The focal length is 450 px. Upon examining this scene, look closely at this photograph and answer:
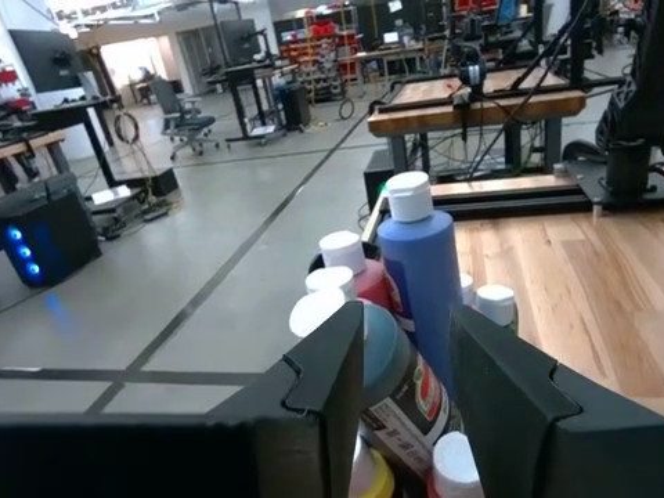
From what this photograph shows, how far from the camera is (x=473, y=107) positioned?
1.58 metres

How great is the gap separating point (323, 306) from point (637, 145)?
0.61 m

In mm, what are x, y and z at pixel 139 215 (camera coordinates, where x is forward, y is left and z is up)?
(4095, 1680, 297)

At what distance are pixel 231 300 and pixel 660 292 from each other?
2203mm

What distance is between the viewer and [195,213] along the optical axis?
3943mm

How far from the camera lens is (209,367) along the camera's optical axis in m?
1.94

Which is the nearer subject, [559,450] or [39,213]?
[559,450]

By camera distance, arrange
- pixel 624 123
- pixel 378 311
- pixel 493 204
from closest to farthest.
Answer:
1. pixel 378 311
2. pixel 624 123
3. pixel 493 204

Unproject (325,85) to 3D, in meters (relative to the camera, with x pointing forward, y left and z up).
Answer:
(6.421, 0.074, 2.332)

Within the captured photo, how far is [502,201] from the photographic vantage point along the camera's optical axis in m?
0.72

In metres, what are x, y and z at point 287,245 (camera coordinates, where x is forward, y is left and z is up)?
(2.962, 0.284, 0.022)

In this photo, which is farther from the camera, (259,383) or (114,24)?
(114,24)

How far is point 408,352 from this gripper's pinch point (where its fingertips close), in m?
0.10

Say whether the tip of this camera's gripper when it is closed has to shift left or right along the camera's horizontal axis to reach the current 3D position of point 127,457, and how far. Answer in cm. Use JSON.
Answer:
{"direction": "left", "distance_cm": 3.6}

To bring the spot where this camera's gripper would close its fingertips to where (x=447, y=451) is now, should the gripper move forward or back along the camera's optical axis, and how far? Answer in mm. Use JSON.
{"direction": "forward", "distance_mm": 100}

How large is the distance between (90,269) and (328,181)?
6.421 ft

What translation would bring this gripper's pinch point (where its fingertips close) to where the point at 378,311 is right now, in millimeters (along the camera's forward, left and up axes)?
(102, -2, -10)

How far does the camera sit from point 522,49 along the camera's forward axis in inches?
102.24

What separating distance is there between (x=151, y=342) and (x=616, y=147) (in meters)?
2.13

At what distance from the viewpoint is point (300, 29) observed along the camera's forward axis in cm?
595.1

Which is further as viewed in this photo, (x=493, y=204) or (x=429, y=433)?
(x=493, y=204)

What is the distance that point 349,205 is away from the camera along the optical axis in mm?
3423

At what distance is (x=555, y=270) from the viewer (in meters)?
0.52

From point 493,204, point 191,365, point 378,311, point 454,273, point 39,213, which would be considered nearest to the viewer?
point 378,311

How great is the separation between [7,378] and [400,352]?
255.4 cm

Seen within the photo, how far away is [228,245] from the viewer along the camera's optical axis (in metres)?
3.16

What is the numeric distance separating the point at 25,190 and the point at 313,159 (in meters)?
2.57
